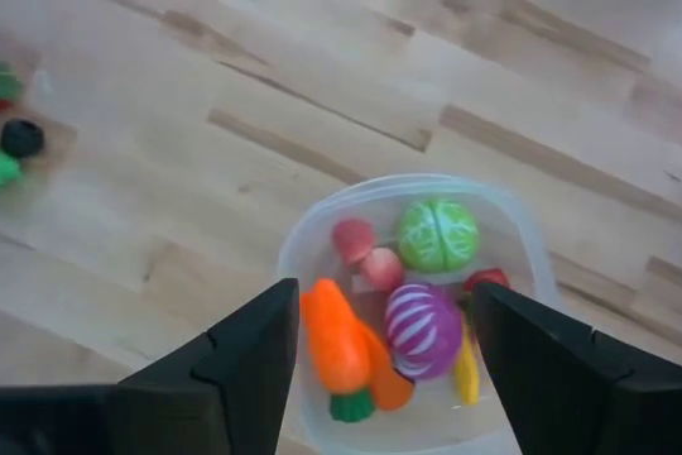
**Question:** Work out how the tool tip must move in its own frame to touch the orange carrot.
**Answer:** 2.6 centimeters to the left, 9.4 centimeters down, 10.8 centimeters forward

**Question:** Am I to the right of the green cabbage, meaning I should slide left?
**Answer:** no

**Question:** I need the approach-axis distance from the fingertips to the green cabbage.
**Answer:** 13.5 centimeters

